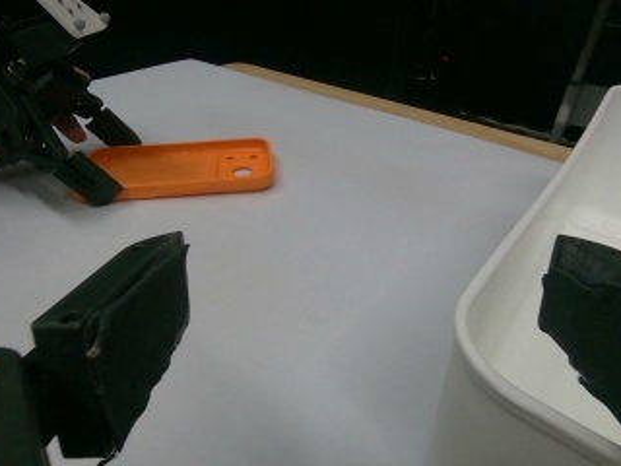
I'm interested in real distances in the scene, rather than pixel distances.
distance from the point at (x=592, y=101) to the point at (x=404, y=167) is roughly one hundred forty-nine centimetres
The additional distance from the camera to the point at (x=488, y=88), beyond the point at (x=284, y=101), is one hundred forty-six centimetres.
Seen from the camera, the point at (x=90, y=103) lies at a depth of thirty-five centimetres.
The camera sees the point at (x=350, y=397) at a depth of nineteen centimetres.
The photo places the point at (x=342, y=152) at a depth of thirty-nine centimetres.
